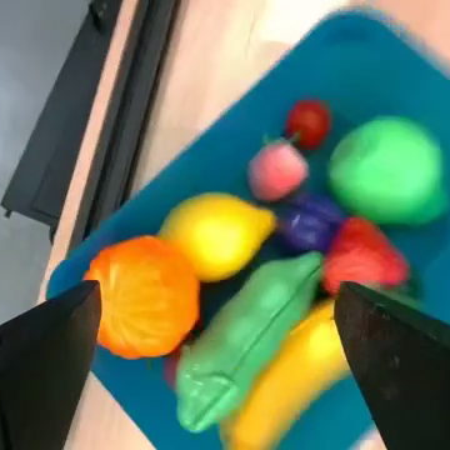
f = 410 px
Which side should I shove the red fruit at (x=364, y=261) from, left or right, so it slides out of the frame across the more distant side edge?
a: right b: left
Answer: a
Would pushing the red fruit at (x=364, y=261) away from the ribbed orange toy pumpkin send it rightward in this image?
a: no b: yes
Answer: b
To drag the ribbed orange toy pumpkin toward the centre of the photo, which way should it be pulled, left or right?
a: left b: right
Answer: b
